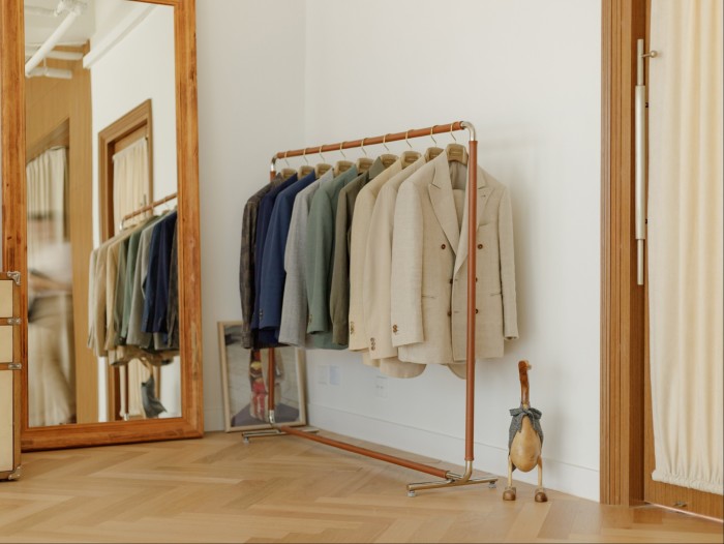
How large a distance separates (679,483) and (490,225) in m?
1.17

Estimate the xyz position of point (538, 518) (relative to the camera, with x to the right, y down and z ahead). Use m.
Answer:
(0.60, 0.84, 3.18)

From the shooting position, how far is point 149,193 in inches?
185

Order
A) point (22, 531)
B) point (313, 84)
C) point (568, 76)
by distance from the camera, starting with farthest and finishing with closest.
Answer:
point (313, 84), point (568, 76), point (22, 531)

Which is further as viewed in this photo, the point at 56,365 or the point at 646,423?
the point at 56,365

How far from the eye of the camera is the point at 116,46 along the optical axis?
456 cm

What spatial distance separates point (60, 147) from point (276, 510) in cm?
217

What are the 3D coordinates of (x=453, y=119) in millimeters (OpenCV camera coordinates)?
(408, -680, 4152)

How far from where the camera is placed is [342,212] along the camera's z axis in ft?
13.0

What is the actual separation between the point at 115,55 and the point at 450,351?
2273 millimetres

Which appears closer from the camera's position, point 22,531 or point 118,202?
point 22,531

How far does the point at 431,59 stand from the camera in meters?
4.29

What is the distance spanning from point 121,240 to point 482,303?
6.26ft

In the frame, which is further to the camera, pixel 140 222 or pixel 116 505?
pixel 140 222

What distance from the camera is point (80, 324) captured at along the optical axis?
446cm

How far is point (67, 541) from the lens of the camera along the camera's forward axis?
2.91 metres

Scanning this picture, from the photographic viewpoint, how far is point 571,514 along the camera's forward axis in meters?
3.24

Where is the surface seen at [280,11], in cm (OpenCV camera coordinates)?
(-45, -145, 521)

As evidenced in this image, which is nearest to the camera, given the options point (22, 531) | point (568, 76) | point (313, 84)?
point (22, 531)

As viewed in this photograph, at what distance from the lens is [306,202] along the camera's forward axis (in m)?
4.25

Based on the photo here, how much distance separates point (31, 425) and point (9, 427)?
2.22 feet

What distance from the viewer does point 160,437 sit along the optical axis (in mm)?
4691

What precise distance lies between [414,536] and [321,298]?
4.33ft
